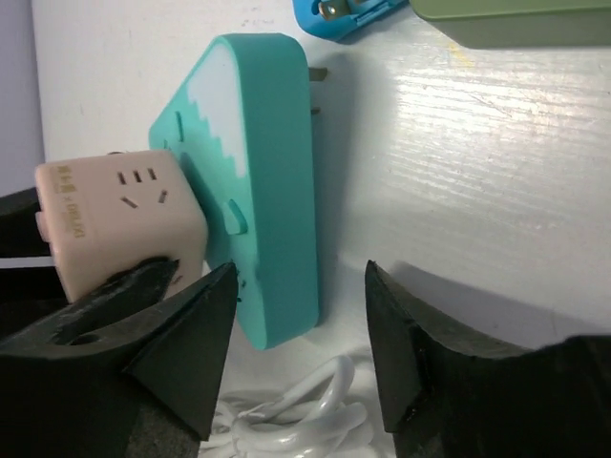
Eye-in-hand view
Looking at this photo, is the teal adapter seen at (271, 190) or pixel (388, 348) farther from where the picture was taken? It's the teal adapter seen at (271, 190).
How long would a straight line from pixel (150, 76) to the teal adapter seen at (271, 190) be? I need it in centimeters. It's about 21.3 cm.
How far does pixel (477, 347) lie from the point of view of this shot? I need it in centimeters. Pixel (477, 347) sits about 7.0 cm away.
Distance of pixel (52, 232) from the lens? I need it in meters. I'd estimate 0.137 m.
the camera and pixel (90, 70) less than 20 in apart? yes
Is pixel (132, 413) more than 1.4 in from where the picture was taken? yes
